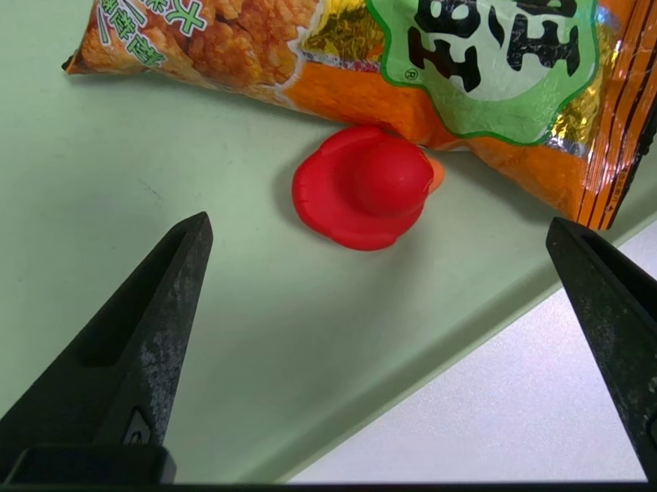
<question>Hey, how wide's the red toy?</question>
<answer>45mm.</answer>
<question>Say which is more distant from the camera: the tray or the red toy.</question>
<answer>The tray.</answer>
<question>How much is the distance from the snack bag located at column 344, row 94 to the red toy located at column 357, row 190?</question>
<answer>33mm.</answer>
